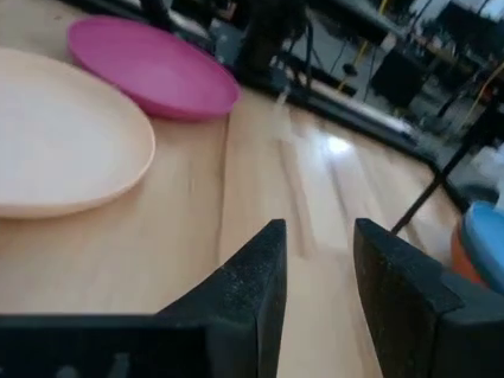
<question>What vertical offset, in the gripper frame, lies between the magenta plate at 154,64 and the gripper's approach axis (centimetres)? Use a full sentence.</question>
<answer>Seen from the wrist camera, the magenta plate at 154,64 sits off the gripper axis vertically, at 1 cm up.</answer>
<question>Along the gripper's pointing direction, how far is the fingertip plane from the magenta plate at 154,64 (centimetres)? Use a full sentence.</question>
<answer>For the fingertips to be even with the magenta plate at 154,64, the arm must advance 39 cm.</answer>
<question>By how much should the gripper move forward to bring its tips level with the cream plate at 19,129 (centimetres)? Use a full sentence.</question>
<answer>The forward offset of the cream plate at 19,129 from the gripper's fingertips along the gripper's axis is 17 cm.</answer>
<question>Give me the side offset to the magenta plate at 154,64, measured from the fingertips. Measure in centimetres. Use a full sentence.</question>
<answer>Laterally, the magenta plate at 154,64 lies away from the gripper tips by 18 cm to the left.</answer>
